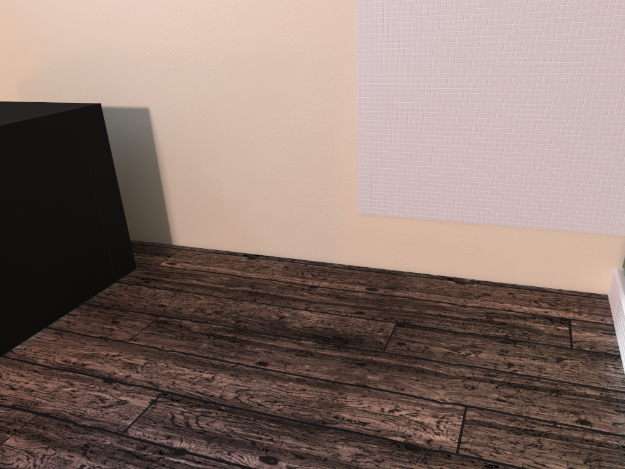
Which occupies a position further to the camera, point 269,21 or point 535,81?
point 269,21

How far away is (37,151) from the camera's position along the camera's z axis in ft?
6.75

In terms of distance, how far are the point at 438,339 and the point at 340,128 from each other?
95 centimetres

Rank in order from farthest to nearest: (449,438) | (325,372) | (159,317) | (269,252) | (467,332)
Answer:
1. (269,252)
2. (159,317)
3. (467,332)
4. (325,372)
5. (449,438)

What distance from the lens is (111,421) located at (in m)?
1.65

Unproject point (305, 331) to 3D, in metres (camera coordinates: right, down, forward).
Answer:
(-0.03, 0.36, 2.08)

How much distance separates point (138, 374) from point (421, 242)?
1275 millimetres

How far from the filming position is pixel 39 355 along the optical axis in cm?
200

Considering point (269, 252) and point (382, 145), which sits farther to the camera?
point (269, 252)

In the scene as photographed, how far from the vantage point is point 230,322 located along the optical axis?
7.10 ft

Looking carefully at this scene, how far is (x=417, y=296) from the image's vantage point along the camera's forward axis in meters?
2.31

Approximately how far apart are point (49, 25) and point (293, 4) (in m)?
1.22

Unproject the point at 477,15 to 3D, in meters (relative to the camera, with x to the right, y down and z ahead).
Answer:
(0.59, -0.78, 2.02)

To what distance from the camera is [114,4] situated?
251cm

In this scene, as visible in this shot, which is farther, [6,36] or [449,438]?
[6,36]

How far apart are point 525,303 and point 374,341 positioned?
2.19 ft

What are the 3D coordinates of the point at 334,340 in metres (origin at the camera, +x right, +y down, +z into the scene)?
(0.08, 0.38, 2.02)

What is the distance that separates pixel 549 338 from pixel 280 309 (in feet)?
3.30

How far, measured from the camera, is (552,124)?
6.78 feet

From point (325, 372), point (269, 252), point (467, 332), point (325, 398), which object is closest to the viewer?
point (325, 398)

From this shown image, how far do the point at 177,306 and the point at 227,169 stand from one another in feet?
2.29

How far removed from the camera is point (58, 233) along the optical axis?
7.16 ft

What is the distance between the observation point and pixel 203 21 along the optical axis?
2395 millimetres
